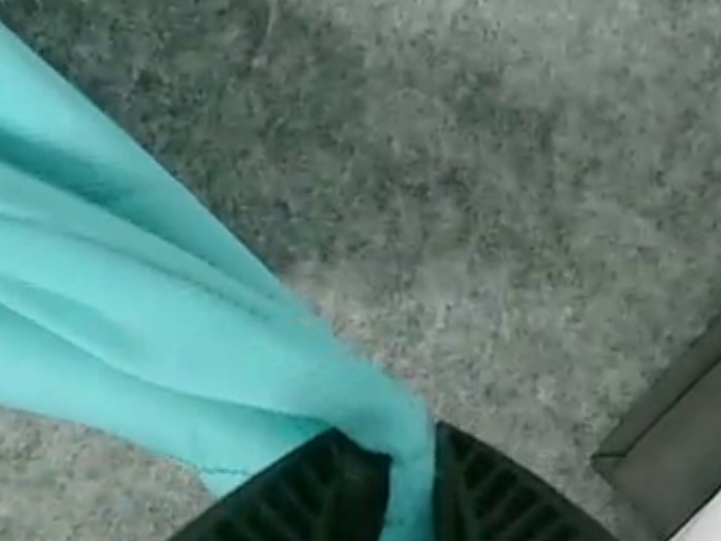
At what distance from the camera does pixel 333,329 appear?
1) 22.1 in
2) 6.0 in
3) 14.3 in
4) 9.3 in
4) 9.3 in
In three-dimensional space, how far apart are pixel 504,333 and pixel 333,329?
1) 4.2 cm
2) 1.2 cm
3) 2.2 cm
1) 4.2 cm
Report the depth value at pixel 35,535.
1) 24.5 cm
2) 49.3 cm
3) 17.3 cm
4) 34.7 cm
1) 24.5 cm
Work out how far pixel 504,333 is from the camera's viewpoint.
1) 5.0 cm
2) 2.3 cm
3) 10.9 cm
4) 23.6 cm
4) 23.6 cm
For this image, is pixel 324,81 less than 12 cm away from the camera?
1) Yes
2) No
2) No
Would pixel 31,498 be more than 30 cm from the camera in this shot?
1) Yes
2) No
2) No
